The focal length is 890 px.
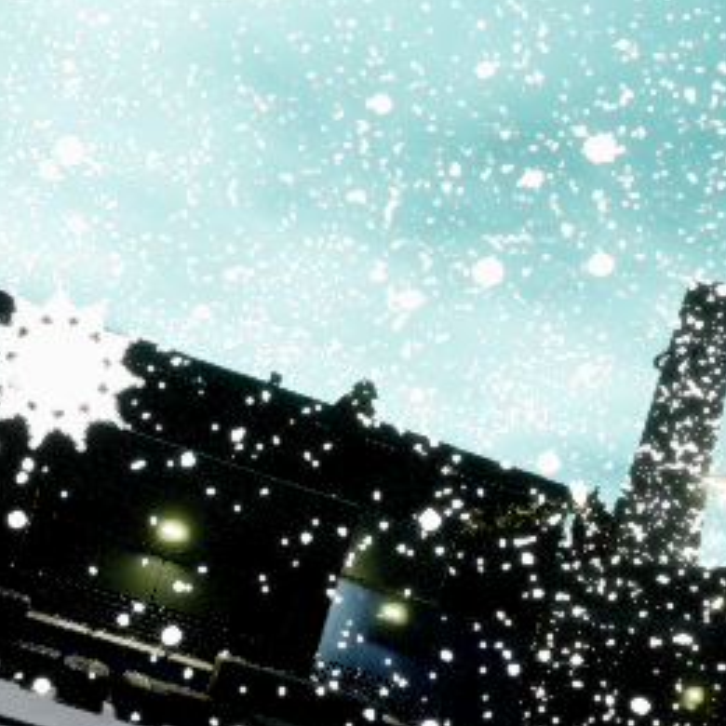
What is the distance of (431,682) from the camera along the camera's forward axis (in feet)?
104

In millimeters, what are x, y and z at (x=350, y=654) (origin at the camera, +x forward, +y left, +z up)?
(31001, 474, -10525)

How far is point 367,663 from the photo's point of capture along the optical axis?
31.1 metres

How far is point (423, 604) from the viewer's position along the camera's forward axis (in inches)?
1269

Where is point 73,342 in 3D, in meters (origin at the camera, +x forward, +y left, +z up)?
(0.67, 0.22, 0.01)

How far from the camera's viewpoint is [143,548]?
21738mm

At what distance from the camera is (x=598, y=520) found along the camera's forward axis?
194 feet

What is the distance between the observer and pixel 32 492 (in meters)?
20.8

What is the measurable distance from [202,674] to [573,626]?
117 ft

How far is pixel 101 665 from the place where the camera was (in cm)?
1867

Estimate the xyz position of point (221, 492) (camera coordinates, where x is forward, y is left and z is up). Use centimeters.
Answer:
(2256, 368, -343)

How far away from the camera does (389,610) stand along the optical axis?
3132 cm

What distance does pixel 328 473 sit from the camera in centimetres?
3213
